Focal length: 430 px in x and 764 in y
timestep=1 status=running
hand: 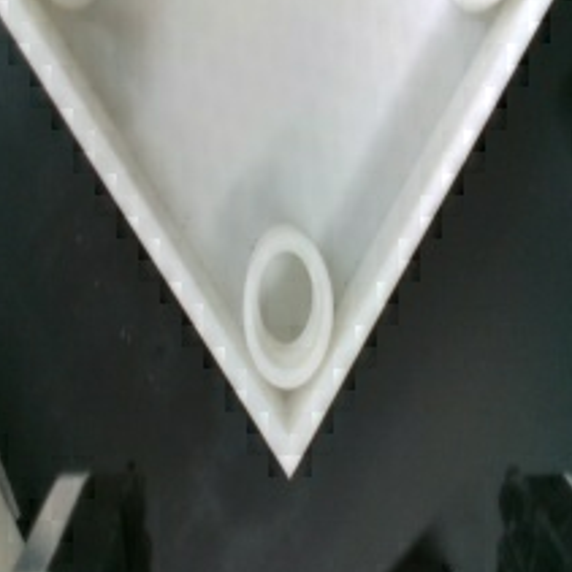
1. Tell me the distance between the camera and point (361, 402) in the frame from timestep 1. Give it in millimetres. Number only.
190
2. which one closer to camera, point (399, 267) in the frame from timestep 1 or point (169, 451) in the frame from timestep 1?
point (399, 267) in the frame from timestep 1
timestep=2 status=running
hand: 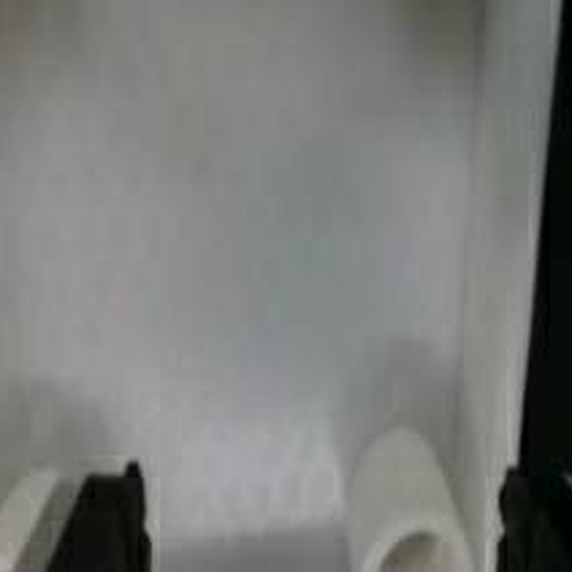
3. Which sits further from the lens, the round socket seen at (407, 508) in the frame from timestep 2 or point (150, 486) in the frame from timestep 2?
point (150, 486) in the frame from timestep 2
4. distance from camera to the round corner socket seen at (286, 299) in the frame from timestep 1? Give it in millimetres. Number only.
177
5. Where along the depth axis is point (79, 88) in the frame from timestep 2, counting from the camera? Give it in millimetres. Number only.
120
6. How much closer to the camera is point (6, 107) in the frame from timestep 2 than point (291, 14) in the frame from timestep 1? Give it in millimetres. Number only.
50
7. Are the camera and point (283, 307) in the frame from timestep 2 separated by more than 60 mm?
Yep.
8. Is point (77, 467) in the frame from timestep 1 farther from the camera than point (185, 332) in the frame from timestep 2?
Yep.
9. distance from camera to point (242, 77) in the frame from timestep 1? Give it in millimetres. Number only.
171
